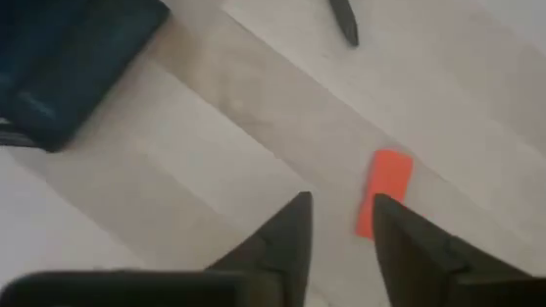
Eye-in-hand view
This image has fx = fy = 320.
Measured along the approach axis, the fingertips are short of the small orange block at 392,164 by 7.0cm.
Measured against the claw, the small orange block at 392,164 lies right.
